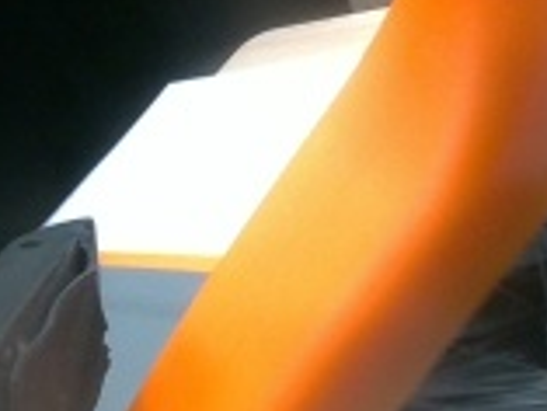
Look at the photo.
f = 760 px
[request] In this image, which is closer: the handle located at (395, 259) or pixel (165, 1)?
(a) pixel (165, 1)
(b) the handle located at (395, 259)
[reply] (b)
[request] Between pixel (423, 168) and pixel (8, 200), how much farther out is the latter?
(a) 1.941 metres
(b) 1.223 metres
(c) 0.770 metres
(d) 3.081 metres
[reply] (b)
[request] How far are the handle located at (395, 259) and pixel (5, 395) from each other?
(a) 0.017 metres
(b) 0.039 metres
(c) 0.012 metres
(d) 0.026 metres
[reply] (b)
